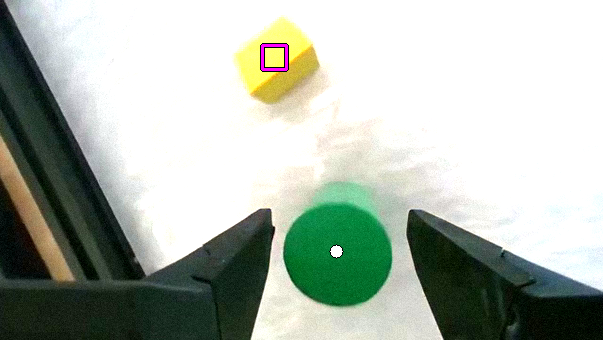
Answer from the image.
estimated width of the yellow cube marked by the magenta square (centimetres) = 3.1
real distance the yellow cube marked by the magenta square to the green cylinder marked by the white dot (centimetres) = 7.9
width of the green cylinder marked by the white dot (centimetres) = 2.8
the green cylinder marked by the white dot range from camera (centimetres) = 8.1
